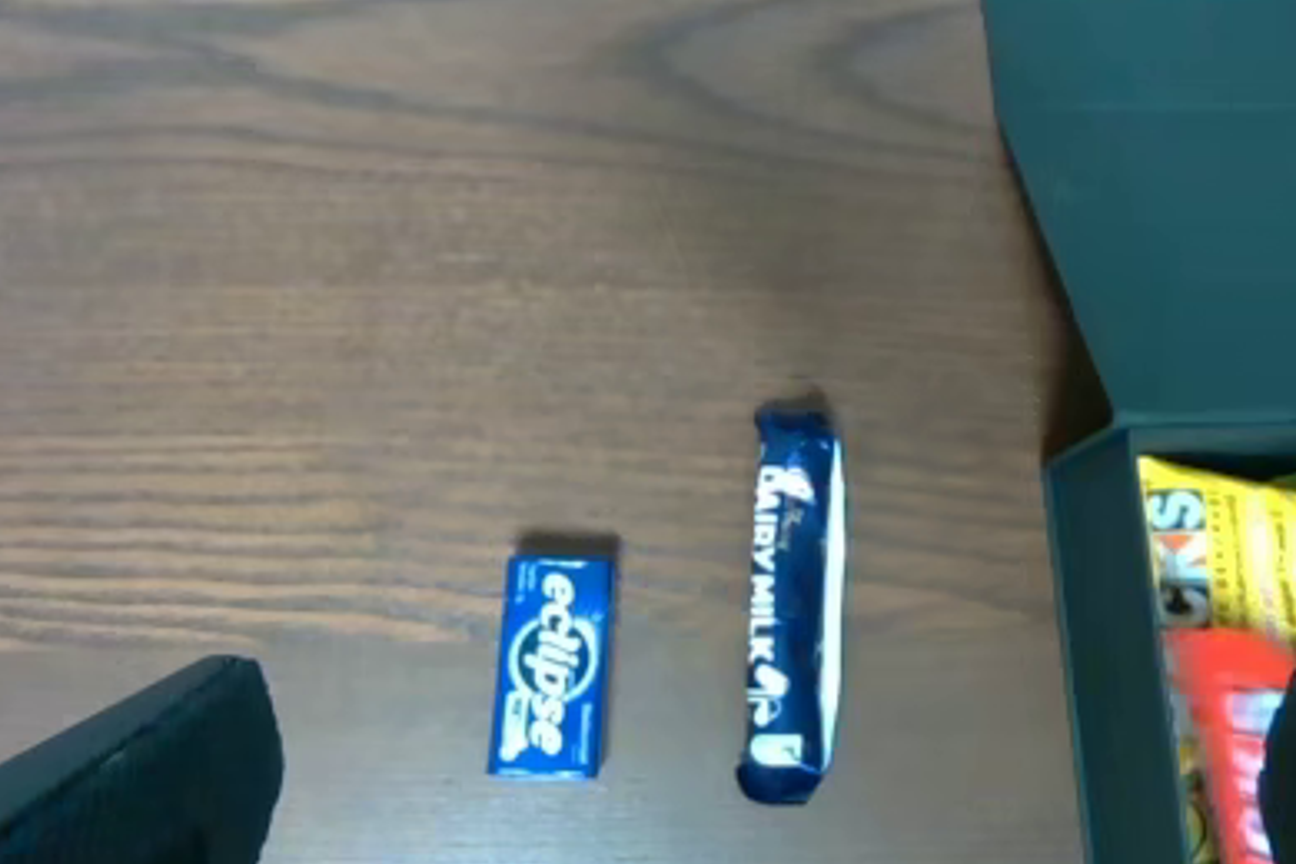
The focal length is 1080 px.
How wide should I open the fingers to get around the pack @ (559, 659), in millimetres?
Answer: approx. 40 millimetres
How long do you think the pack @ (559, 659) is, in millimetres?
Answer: approx. 76 millimetres
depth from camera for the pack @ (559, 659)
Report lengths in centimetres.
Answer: approx. 39.0 centimetres
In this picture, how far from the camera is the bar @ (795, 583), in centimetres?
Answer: approx. 40.3 centimetres
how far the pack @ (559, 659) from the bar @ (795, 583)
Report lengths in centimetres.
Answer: approx. 9.0 centimetres
